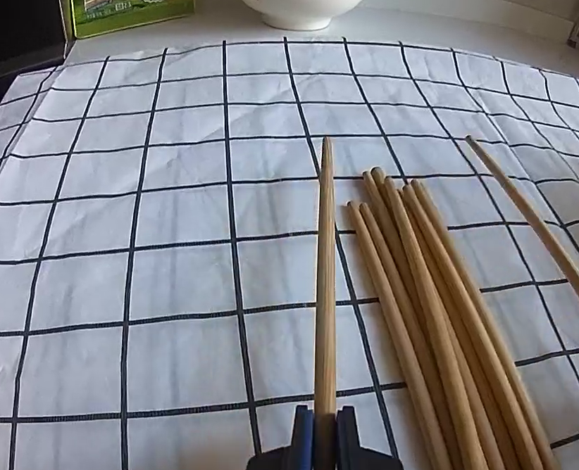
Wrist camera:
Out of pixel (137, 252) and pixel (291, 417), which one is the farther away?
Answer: pixel (137, 252)
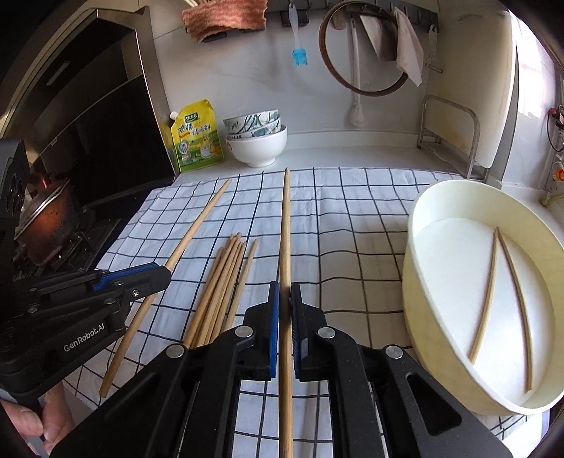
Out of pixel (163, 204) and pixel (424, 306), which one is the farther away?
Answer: pixel (163, 204)
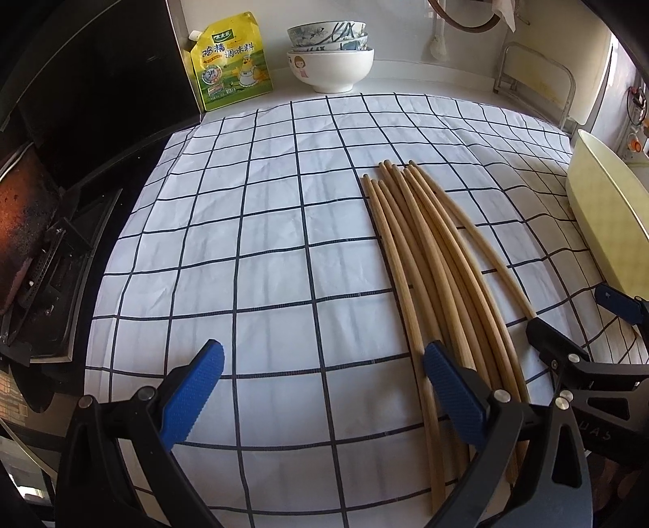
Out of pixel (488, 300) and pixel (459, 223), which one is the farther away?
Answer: pixel (459, 223)
